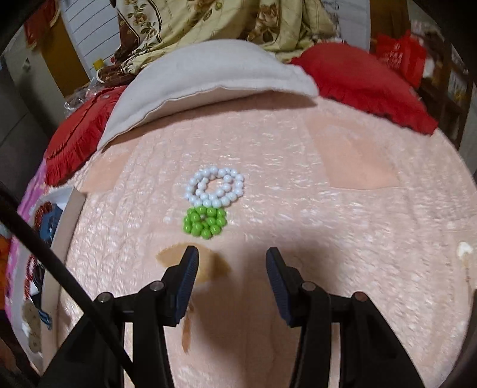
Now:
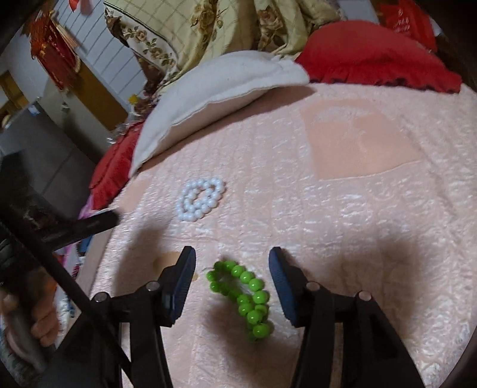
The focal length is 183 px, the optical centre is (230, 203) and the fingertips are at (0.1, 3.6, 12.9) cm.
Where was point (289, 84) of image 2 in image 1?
[301, 92]
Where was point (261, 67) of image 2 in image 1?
[277, 67]
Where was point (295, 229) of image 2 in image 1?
[319, 225]
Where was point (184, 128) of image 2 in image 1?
[179, 105]
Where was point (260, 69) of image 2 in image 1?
[276, 70]
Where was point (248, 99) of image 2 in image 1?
[253, 93]
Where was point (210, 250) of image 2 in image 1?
[241, 242]
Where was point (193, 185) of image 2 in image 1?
[206, 171]
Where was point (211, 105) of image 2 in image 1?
[219, 89]
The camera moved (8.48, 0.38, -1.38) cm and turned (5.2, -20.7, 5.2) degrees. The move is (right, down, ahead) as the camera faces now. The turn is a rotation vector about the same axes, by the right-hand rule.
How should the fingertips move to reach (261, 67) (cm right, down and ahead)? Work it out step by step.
In image 1: (277, 67)
Lens distortion: noticeable, but triangulation still works here
Without the rotation = (277, 67) rotated by (-5.2, 20.7, -5.2) degrees = (338, 65)
Parallax in x = 338 - 261 = 77 px
Pixels from centre = 338 - 230 = 108 px
Depth = (focal length × move right - pixels from centre × move ahead) / parallax = (183 × 8.48 - 108 × (-1.38)) / 77 = (1551.84 - (-149.04)) / 77 = 1700.88 / 77 = 22.1 cm
Right of the camera ≈ 4.8 cm
Down from the camera ≈ -21.1 cm
Offset = (right, down, depth) - fingertips = (4.8, -21.1, 22.1) - (0.1, 3.6, 12.9) = (4.7, -24.7, 9.2) cm
Between the fingers? no
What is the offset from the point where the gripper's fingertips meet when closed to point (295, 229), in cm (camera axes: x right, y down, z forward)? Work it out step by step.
In image 1: (319, 225)
Lens distortion: too large to triangulate
Depth by eye ≈ 12.6 cm
Right of the camera ≈ 4.8 cm
Down from the camera ≈ 1.9 cm
Offset = (right, down, depth) - fingertips = (4.8, 1.9, 12.6) - (0.1, 3.6, 12.9) = (4.7, -1.7, -0.3) cm
Between the fingers? no
